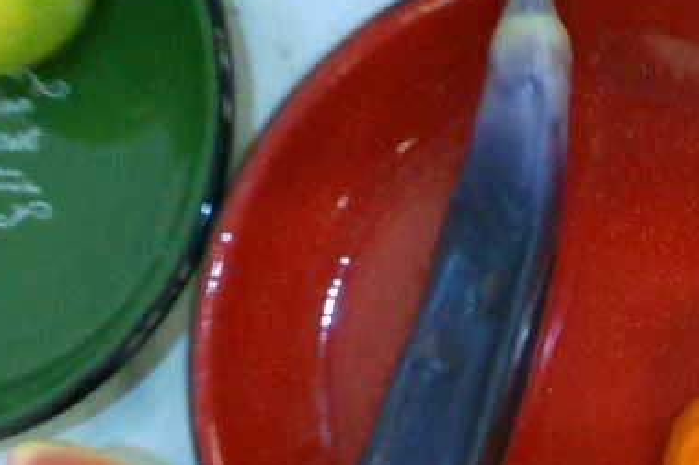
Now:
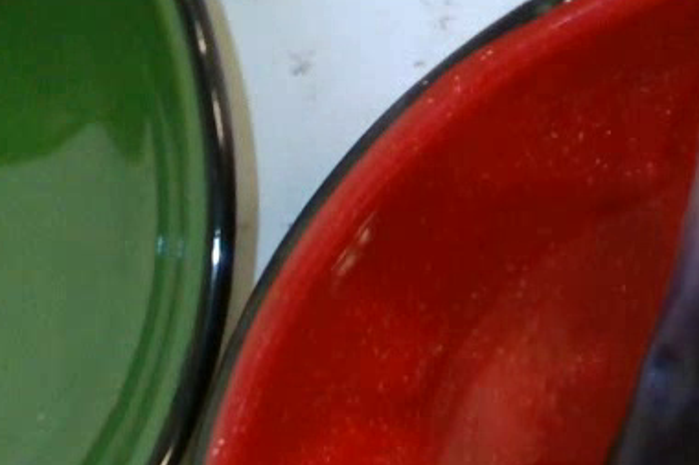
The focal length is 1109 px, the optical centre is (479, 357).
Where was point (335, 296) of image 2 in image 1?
[286, 170]
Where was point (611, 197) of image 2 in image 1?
[460, 127]
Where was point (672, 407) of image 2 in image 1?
[463, 214]
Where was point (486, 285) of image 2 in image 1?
[384, 180]
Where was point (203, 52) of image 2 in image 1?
[220, 33]
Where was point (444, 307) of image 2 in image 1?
[358, 193]
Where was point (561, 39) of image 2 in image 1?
[415, 19]
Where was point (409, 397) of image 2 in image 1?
[335, 249]
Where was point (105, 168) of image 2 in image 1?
[163, 113]
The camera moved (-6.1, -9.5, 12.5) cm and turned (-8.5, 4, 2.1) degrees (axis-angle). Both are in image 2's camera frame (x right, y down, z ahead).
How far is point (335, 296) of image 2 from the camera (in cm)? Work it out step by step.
In image 1: (286, 170)
Lens distortion: small
Corrected for the turn = (286, 170) rotated by (8.5, -4, -2.1) degrees = (186, 0)
Shift in y = 0 − 296 = -296 px
Pixels from centre = 0 − 357 = -357 px
Depth = (focal length × move down − pixels from centre × move ahead) / shift = (1109 × (-9.5) − (-357) × 12.5) / (-296) = (-10535.5 − (-4462.5)) / (-296) = -6073 / (-296) = 20.5 cm
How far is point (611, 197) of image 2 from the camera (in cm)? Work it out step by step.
In image 1: (460, 127)
Lens distortion: small
Corrected for the turn = (460, 127) rotated by (8.5, -4, -2.1) degrees = (368, -50)
Shift in y = -50 − 197 = -247 px
Pixels from centre = -50 − 357 = -407 px
Depth = (focal length × move down − pixels from centre × move ahead) / shift = (1109 × (-9.5) − (-407) × 12.5) / (-247) = (-10535.5 − (-5087.5)) / (-247) = -5448 / (-247) = 22.1 cm
